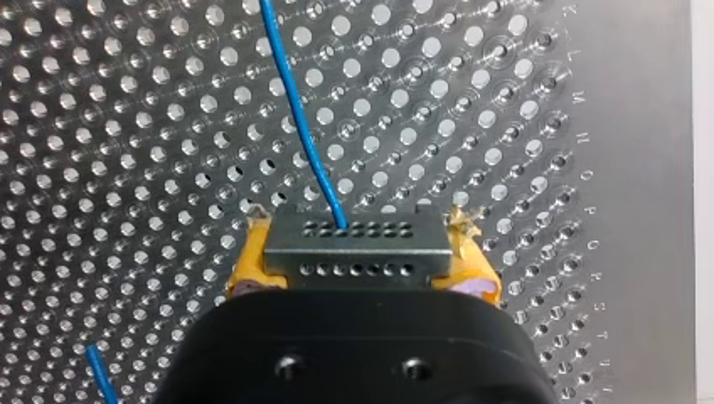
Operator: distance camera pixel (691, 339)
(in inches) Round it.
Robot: 11 inches
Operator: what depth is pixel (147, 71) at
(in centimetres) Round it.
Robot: 27 centimetres
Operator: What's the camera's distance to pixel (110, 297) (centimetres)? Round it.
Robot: 34 centimetres
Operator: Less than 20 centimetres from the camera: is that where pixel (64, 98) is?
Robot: no
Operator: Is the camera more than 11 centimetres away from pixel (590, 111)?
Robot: yes
